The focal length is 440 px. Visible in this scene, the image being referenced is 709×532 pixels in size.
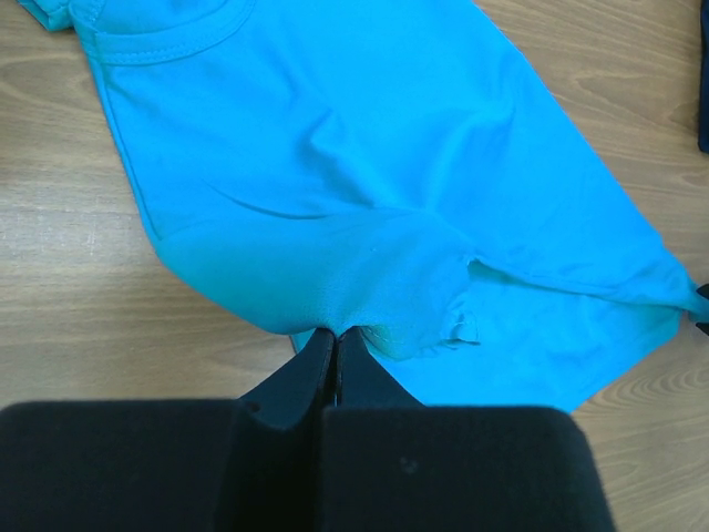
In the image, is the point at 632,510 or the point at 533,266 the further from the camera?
the point at 632,510

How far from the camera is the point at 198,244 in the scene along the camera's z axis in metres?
0.24

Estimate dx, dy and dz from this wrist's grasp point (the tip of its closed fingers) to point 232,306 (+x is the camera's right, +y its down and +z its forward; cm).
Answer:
(-6.6, 0.2, 10.0)

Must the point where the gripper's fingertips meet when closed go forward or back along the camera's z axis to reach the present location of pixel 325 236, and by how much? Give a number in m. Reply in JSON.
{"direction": "forward", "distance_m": 0.108}

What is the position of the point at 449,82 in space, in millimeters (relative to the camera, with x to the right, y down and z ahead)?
(67, -137, 314)

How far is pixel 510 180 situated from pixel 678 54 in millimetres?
270

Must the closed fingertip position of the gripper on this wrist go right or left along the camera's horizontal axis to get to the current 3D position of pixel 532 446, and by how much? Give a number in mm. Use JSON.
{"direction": "right", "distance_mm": 19}

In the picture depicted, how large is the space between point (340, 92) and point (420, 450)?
28.1 centimetres

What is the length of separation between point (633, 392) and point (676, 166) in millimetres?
233

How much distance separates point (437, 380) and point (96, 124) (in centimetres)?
26.5

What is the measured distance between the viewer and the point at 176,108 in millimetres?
239

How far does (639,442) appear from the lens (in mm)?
418

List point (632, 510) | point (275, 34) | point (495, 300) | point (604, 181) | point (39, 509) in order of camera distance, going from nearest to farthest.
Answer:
point (39, 509) → point (275, 34) → point (495, 300) → point (604, 181) → point (632, 510)

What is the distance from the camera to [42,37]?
21.3cm

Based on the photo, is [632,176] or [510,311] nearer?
[510,311]

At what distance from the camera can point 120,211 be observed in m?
0.23

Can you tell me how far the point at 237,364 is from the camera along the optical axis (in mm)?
256

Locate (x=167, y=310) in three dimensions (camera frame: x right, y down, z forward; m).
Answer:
(-0.105, 0.022, 0.239)

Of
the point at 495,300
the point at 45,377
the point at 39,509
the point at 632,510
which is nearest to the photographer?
the point at 39,509

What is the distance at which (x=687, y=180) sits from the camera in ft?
1.46

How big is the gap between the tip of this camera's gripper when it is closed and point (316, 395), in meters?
0.07

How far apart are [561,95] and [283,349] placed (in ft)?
1.02

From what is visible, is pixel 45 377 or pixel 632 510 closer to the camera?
pixel 45 377

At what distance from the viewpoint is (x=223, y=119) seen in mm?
250

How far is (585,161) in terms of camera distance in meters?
0.38

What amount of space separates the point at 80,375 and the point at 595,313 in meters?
0.39

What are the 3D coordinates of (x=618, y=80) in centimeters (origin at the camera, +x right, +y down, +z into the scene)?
(24.2, -17.7, 39.7)
